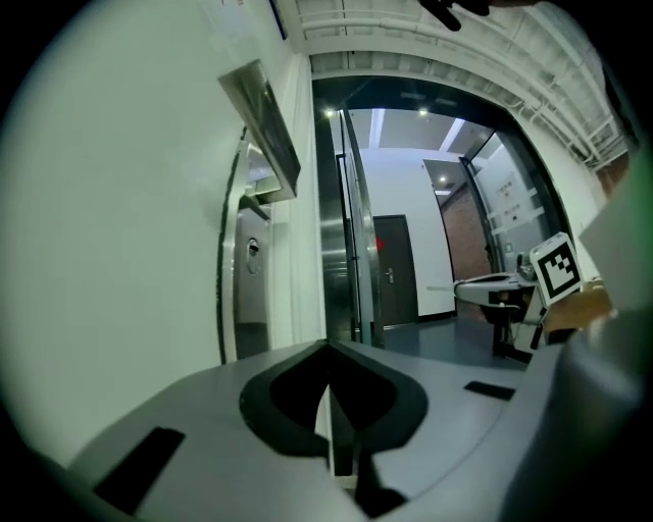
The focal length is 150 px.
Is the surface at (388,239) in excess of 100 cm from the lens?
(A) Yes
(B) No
(A)
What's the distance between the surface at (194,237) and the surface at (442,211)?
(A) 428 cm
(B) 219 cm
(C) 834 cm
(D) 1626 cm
(A)
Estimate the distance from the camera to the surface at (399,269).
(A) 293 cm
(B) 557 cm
(A)
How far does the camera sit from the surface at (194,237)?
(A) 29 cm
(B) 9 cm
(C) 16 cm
(B)
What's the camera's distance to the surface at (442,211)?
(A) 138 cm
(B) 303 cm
(B)
